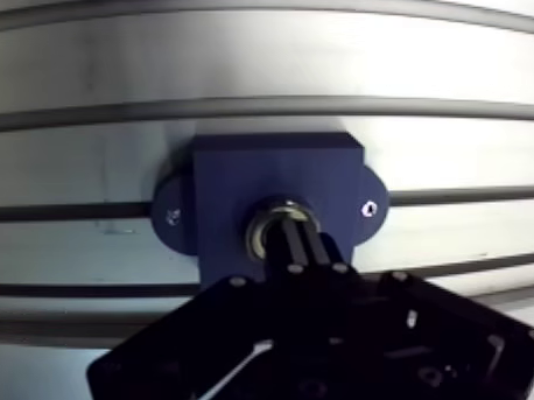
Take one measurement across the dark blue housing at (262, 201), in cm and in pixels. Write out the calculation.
Physical size: about 11.5 cm
Opposite edges: (151, 219), (383, 183)
Size in pixels = sqrt((383 - 151)^2 + (219 - 183)^2) = 235 px
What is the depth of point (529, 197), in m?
0.230
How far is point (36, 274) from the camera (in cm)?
23.6
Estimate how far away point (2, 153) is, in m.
0.207
